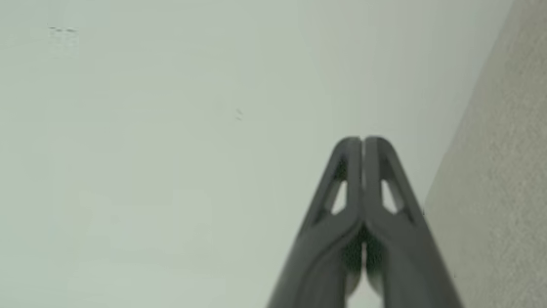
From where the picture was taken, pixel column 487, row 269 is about 12 in away.
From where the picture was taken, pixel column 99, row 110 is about 30 in away.
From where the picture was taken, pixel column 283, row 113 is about 28 in away.
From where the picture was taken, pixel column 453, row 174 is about 16 in away.
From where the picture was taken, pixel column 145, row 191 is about 33 in away.
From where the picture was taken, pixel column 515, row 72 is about 12 in away.
